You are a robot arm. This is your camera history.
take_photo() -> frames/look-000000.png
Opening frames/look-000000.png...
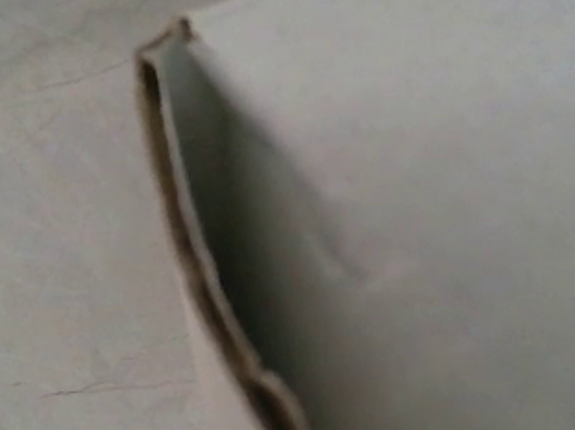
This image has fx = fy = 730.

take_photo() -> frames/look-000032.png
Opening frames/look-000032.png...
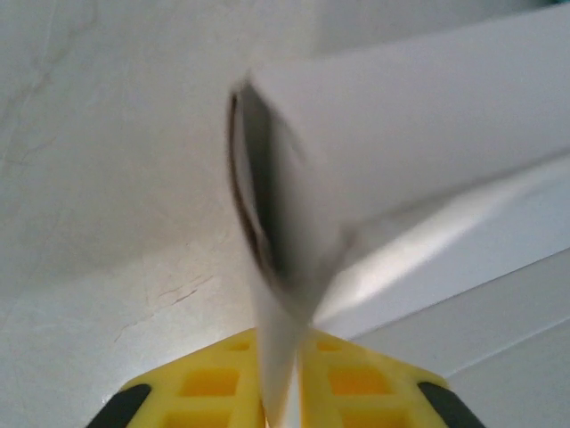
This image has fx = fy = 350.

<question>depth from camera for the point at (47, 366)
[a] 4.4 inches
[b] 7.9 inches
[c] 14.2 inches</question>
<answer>[a]</answer>
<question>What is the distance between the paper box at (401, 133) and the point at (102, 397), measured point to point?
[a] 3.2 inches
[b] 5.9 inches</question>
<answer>[b]</answer>
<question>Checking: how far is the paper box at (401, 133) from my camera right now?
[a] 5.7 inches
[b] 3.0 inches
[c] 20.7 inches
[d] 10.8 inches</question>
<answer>[a]</answer>
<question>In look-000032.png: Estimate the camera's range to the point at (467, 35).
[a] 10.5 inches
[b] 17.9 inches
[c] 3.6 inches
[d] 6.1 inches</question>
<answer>[d]</answer>
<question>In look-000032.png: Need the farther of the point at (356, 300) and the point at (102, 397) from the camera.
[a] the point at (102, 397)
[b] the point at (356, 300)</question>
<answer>[b]</answer>
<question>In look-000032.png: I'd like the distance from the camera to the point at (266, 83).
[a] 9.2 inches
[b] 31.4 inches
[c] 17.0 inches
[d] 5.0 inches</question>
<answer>[d]</answer>
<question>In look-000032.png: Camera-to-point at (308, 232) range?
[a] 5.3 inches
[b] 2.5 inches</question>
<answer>[a]</answer>
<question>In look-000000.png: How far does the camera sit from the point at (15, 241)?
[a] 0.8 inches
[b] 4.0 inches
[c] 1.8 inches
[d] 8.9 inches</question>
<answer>[d]</answer>
